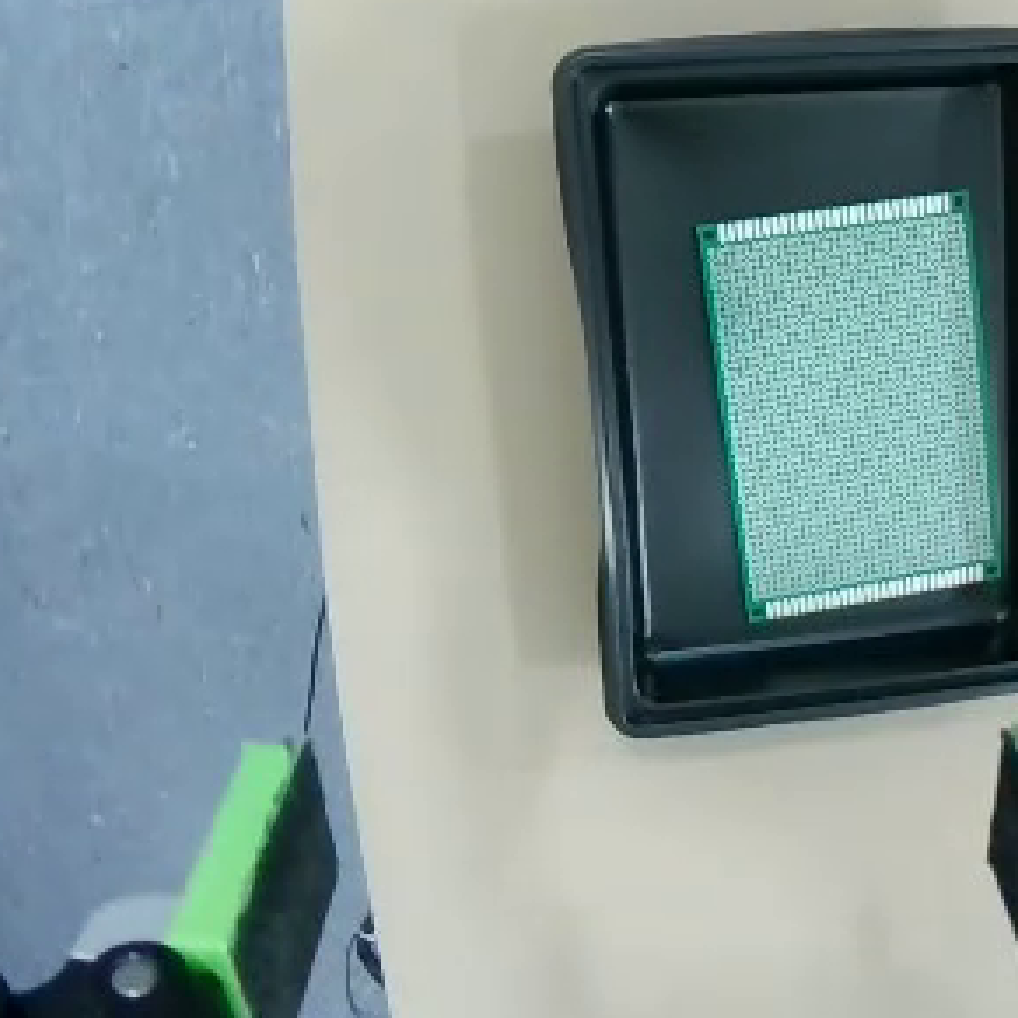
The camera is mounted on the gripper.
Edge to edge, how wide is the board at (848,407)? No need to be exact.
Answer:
0.08 m
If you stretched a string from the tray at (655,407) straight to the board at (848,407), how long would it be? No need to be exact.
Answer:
0.06 m
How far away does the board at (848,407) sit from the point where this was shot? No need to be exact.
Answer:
0.36 m
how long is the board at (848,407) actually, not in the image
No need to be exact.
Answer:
0.12 m
